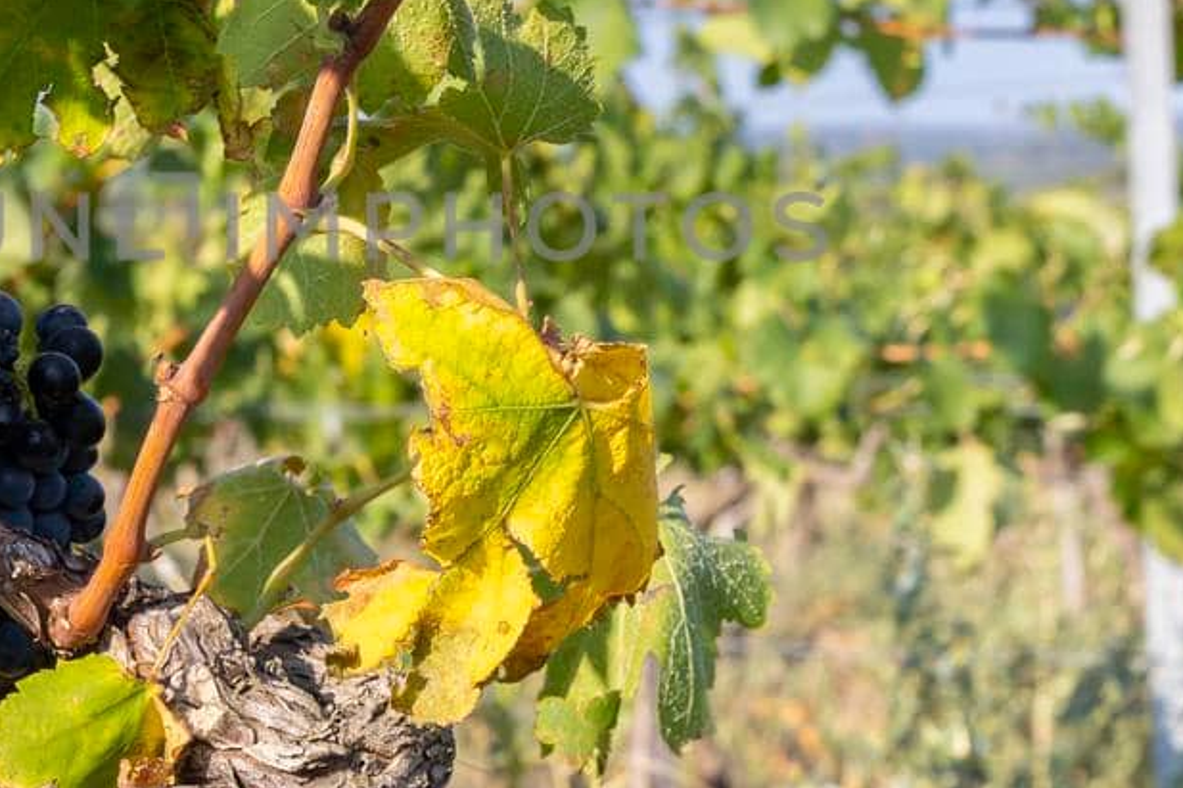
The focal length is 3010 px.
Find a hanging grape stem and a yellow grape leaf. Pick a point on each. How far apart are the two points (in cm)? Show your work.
Hanging grape stem: at (342, 64), depth: about 65.1 cm
Yellow grape leaf: at (503, 493), depth: about 62.1 cm
Difference across the image: about 9.6 cm
Depth difference = 65.1 - 62.1 = 3.0 cm
Distance = sqrt(difference across the image^2 + depth difference^2) = sqrt(9.6^2 + 3.0^2) = 10.1 cm
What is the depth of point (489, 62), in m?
0.69
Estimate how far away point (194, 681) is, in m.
0.67
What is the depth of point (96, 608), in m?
0.67
